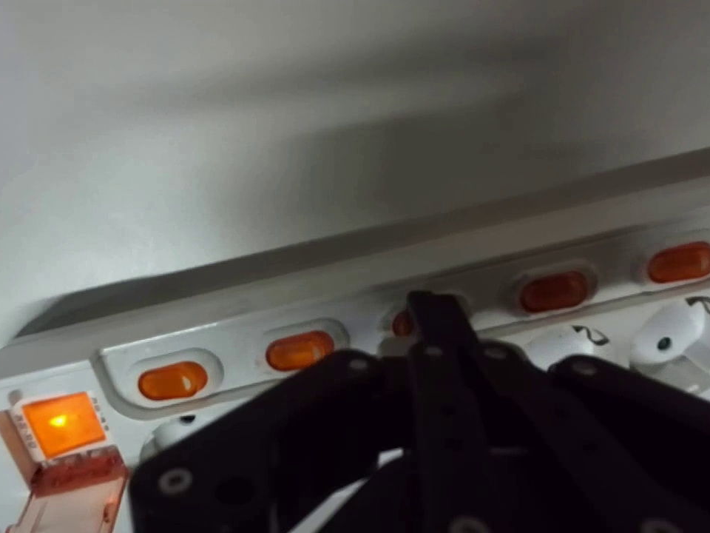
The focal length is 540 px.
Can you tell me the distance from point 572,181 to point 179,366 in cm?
15.5

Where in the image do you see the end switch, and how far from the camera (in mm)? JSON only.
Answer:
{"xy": [61, 423], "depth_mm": 172}

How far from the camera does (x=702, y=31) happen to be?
0.19 metres

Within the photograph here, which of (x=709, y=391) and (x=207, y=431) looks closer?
(x=207, y=431)

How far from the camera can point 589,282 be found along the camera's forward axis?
178 mm

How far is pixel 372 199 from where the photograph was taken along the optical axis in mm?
198

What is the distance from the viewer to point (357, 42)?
18.0 centimetres

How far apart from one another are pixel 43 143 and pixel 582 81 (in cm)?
18.6

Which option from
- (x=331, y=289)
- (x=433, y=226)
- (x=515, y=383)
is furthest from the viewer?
(x=433, y=226)

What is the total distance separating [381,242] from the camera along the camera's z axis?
20.4 cm

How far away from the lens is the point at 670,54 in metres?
0.19

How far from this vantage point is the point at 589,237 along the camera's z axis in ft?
0.57

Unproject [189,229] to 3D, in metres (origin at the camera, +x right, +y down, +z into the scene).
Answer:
(-0.060, -0.014, 0.194)

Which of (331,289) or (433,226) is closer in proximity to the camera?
(331,289)

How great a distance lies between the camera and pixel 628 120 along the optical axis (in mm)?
200

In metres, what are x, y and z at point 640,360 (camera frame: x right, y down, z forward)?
(0.107, 0.035, 0.207)

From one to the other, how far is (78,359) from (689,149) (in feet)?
0.74

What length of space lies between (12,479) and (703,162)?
269 millimetres
